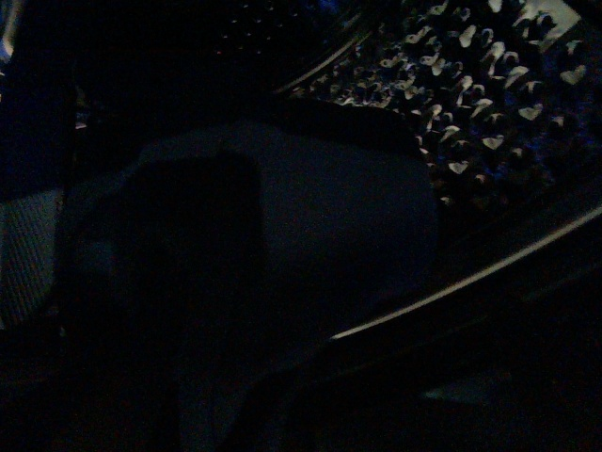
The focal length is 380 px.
Prompt: how far between the spot at pixel (x=32, y=17) and the spot at pixel (x=163, y=368)
In cm, please.
Response: 36.0 cm.

Prompt: how far between the spot at pixel (x=546, y=371) and the spot at pixel (x=102, y=411)
In cm, please.
Response: 8.8 cm.

Prompt: how far between the spot at pixel (x=558, y=96) and the spot at pixel (x=403, y=110)
In cm, please.
Response: 13.0 cm.

Prompt: Estimate how far from the lens the spot at pixel (x=558, y=96) is. In cm, please.
Response: 23.4 cm.

Prompt: So how much further back is the spot at pixel (x=403, y=110) than the spot at pixel (x=163, y=368), then in cm?
Response: 25.7 cm.

Prompt: depth of the spot at pixel (x=32, y=17)
In cm, please.
Response: 30.8 cm.

Prompt: depth from camera for the spot at pixel (x=413, y=28)
In cm, please.
Response: 34.6 cm.

Prompt: Determine whether the spot at pixel (x=546, y=371) is positioned at a distance of less than 4 cm from the camera.
Response: No.

